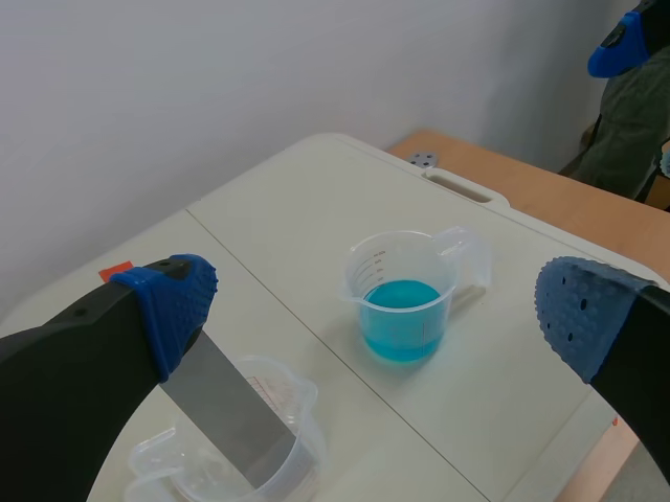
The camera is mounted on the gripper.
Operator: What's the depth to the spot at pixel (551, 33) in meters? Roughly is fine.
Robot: 1.28
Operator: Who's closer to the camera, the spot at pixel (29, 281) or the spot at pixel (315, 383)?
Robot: spot at pixel (315, 383)
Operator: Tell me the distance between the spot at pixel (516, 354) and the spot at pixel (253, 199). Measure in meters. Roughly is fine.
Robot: 0.40
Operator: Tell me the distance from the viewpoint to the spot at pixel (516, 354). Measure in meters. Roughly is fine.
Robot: 0.35
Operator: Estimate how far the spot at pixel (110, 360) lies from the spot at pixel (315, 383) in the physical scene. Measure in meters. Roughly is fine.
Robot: 0.31
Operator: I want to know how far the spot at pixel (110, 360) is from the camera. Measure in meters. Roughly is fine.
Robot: 0.08
